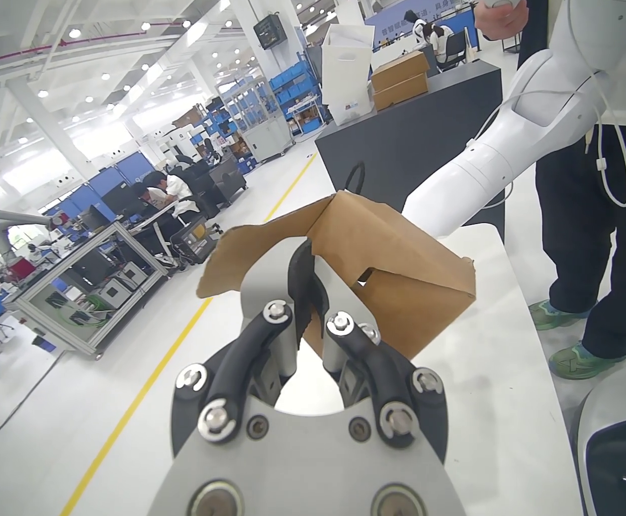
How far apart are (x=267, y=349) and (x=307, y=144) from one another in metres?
6.03

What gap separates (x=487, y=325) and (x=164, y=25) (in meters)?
8.15

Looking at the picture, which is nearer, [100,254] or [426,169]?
[426,169]

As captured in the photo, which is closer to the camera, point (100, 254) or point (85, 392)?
point (85, 392)

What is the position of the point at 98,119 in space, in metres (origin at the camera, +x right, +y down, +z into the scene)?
(-5.198, -3.365, 5.370)

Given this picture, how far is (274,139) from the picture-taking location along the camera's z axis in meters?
5.57

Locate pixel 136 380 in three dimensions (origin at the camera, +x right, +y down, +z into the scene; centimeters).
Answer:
(-138.5, 95.5, 177.3)

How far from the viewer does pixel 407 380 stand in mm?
73

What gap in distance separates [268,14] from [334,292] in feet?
24.04

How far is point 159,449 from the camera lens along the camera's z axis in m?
1.24

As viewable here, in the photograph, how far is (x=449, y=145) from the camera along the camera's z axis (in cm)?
96.4

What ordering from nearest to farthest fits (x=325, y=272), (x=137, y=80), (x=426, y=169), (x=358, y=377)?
(x=358, y=377) → (x=325, y=272) → (x=426, y=169) → (x=137, y=80)

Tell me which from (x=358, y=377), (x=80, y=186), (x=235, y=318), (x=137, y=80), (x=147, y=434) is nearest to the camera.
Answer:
(x=358, y=377)

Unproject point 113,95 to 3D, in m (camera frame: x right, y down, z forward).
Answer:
(-5.041, -4.106, 5.604)

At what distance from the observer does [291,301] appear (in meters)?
0.10

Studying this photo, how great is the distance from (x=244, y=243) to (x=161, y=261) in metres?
3.38

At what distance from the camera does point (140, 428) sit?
4.604ft

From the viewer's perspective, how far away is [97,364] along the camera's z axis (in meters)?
2.18

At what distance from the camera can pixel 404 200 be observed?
3.855ft

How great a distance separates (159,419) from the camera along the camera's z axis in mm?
1397

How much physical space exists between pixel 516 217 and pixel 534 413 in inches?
60.65

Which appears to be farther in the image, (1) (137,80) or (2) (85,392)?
(1) (137,80)

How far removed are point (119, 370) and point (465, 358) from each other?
2.62 metres
